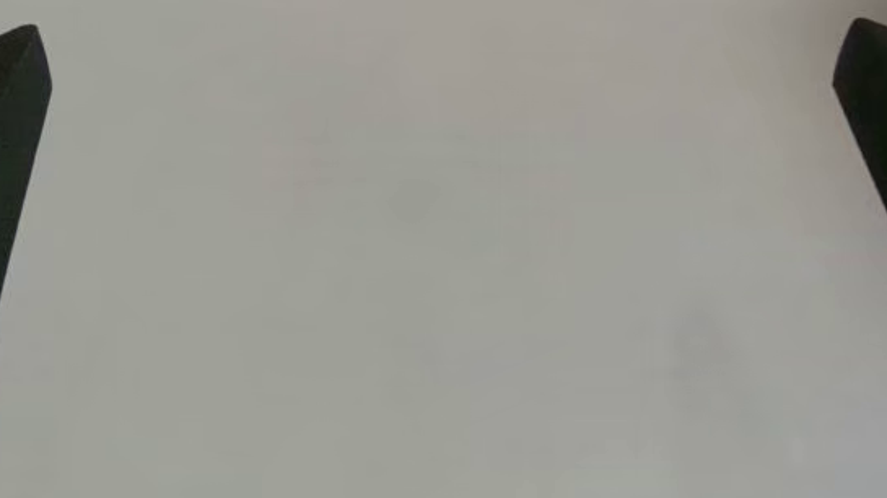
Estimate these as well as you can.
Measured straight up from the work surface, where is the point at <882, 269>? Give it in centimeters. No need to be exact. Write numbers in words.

zero centimetres

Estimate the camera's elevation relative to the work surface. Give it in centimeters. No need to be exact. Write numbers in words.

thirty centimetres

